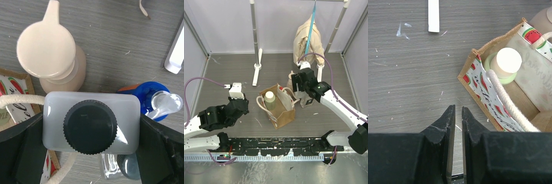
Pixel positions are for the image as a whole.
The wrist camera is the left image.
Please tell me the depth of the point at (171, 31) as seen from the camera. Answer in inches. 13.4 in
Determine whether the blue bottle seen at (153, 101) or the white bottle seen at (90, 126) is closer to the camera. The white bottle
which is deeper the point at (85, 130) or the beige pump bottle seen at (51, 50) The beige pump bottle seen at (51, 50)
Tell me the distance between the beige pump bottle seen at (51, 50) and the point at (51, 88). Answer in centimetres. 8.5 cm
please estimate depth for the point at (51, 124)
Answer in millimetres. 112 mm
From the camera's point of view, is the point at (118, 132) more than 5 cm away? Yes
